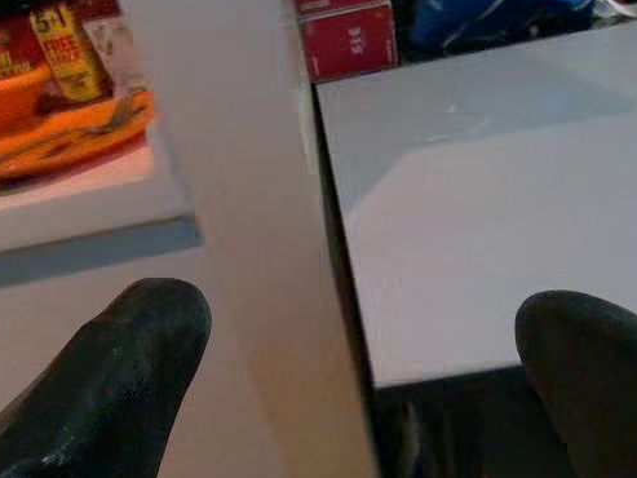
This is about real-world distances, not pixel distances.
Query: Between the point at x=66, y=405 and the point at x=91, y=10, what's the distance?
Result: Around 66.1 cm, point to point.
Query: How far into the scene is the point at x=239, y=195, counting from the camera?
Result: About 35.8 cm.
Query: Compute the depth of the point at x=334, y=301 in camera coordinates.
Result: 40.3 cm or so.
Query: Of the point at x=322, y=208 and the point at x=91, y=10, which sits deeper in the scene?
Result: The more distant is the point at x=91, y=10.
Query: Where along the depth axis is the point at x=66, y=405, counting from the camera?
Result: 6.2 cm, roughly.
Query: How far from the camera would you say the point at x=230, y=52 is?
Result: 31.0 cm or so.
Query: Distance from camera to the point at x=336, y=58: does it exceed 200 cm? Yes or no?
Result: no
